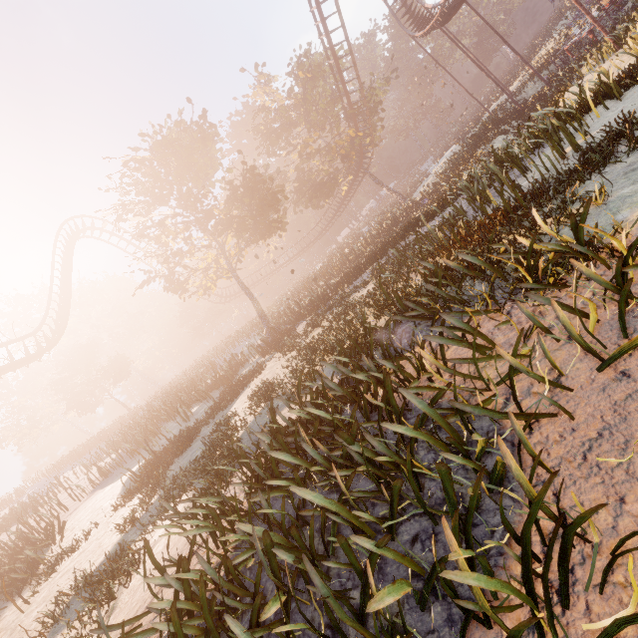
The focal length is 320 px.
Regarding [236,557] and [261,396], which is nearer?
[236,557]

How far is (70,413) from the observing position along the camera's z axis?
5156 cm

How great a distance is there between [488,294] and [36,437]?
66.5 metres

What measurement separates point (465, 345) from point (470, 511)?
211 cm

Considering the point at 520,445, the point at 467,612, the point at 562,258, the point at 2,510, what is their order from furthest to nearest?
the point at 2,510
the point at 562,258
the point at 520,445
the point at 467,612

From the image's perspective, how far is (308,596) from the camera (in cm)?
285

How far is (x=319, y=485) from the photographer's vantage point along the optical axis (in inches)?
154

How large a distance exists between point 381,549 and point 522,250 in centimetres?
474

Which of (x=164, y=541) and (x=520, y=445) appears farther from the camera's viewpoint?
(x=164, y=541)

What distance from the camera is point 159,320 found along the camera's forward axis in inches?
2859

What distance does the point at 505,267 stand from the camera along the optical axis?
4840 mm

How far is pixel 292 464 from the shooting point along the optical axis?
5.30m

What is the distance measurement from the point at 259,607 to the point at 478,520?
2012 mm

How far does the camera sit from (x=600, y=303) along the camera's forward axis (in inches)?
126

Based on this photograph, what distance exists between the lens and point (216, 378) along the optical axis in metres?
19.2

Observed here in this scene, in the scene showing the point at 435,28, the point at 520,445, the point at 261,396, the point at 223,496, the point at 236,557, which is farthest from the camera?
the point at 435,28

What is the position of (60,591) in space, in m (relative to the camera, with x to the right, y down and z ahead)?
(-6.05, 6.38, 7.46)

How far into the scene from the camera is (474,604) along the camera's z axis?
1.66 m

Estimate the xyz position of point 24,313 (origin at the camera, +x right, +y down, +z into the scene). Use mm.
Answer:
(-44614, -830, 48312)

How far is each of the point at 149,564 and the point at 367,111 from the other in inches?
1369

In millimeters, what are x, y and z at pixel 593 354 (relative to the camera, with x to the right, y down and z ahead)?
(2216, 286, 2574)

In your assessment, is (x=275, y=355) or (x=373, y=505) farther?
(x=275, y=355)

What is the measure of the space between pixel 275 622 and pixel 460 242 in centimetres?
746
